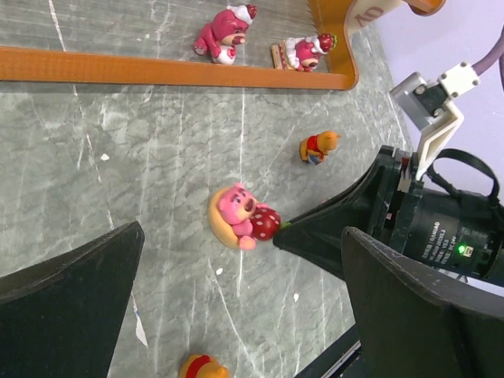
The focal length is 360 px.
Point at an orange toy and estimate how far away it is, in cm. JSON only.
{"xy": [204, 377], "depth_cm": 26.0}
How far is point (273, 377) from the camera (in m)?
0.347
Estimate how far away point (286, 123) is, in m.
0.440
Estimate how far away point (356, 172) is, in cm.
52.8
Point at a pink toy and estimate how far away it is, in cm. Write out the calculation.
Position in the image: (223, 33)
Opposite edges: (211, 57), (239, 6)
Size in the image = sqrt((239 - 211)^2 + (57 - 6)^2) = 58 px
Physical size: about 5.5 cm
Depth = focal length * physical size / size in the image = 360 * 5.5 / 58 = 34.1 cm
